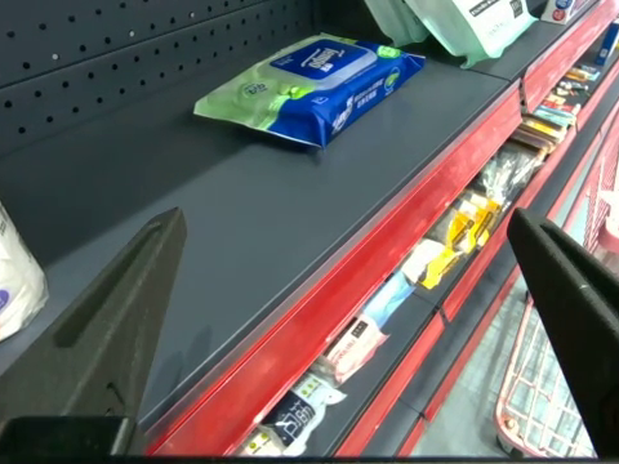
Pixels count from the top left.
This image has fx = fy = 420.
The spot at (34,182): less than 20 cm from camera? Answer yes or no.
No
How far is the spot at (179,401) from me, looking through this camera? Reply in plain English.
The picture puts the spot at (179,401) at a depth of 20.2 cm.
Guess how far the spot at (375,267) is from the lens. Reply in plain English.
Looking through the camera, the spot at (375,267) is about 29.9 cm away.
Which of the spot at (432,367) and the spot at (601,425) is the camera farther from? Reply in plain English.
In terms of distance to the camera, between the spot at (432,367) and the spot at (601,425) the larger belongs to the spot at (432,367).
